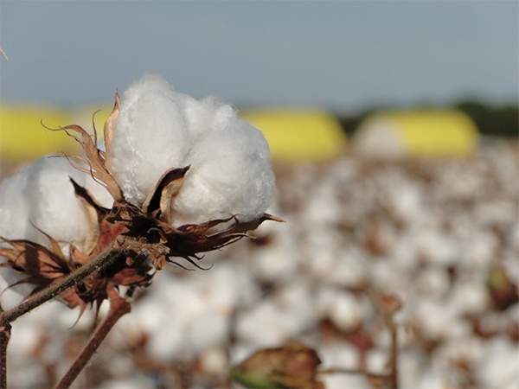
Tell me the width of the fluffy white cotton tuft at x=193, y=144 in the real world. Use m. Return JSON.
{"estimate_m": 0.075}
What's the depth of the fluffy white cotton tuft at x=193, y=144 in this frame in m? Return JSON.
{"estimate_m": 0.493}
